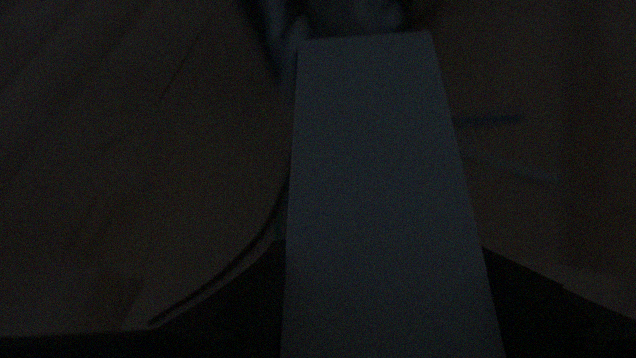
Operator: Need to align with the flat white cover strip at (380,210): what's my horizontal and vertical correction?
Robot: Left: 0.1 inches, up: 0.8 inches
